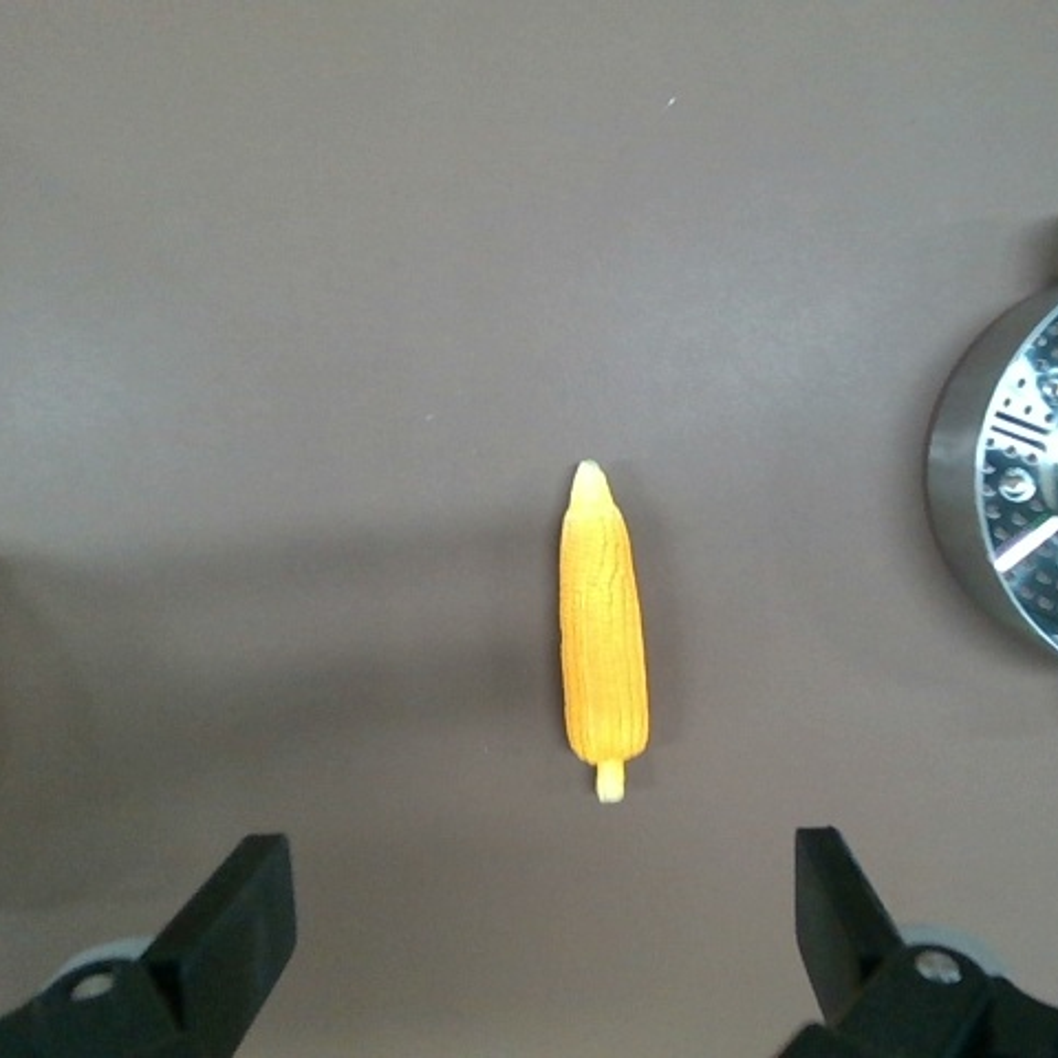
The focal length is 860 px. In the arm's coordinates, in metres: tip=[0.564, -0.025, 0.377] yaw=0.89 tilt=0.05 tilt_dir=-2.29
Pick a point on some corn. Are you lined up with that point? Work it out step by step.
Corn: at (600, 611)
Spot straight below the gripper: (606, 570)
Error right in the picture ≈ -0.004 m
Error up in the picture ≈ -0.024 m
Picture right, in the arm's axes = (cos(yaw), sin(yaw)) = (cos(0.89), sin(0.89)) = (0.629, 0.777)
Picture up, in the arm's axes = (-sin(yaw), cos(yaw)) = (-0.777, 0.629)
Move = error right · picture right + error up · picture up = -0.004 · (0.629, 0.777) + (-0.024) · (-0.777, 0.629) = (0.016, -0.018) m
Target = tip + move = (0.564, -0.025) + (0.016, -0.018) = (0.580, -0.043) m
Length of the move = √(0.016² + (-0.018)²) = 0.024 m
Lined up (within 0.02 m)? 0.024 ≥ 0.02, so no
